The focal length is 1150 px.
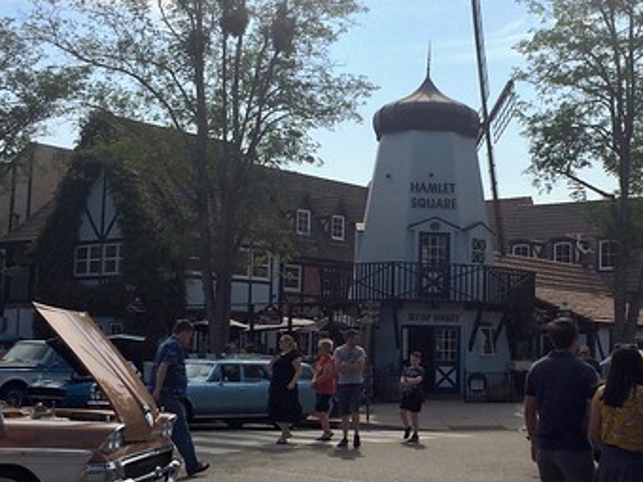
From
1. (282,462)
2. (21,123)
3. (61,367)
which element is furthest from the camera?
(21,123)

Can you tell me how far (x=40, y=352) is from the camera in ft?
80.4

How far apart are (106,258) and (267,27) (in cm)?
1857

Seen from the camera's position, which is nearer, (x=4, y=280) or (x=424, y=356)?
(x=424, y=356)

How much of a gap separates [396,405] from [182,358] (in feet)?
63.4

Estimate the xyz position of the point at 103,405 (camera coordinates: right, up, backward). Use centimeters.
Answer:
(-253, -191, -1353)

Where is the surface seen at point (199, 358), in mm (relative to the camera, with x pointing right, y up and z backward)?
(-2455, -2367, -23449)

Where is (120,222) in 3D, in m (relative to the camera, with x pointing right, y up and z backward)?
(-7.93, 0.75, -45.98)

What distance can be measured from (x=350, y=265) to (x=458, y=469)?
36328mm

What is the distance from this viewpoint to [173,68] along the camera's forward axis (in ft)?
101

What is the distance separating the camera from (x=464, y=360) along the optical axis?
36.1 m

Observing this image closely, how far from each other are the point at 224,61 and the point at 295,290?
18898 mm

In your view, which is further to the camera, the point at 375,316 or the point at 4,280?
the point at 4,280

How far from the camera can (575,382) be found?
758 cm

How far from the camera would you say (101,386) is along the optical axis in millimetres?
9509

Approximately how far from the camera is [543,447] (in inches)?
300

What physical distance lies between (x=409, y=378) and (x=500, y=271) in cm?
1846

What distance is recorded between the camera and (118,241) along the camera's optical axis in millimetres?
46395

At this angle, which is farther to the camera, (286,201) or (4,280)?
(4,280)

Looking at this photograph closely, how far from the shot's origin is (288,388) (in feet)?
57.9

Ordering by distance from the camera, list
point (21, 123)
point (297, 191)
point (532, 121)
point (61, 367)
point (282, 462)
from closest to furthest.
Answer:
point (282, 462) < point (61, 367) < point (532, 121) < point (21, 123) < point (297, 191)

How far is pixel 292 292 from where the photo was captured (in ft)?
158

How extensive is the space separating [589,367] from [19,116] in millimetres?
37154
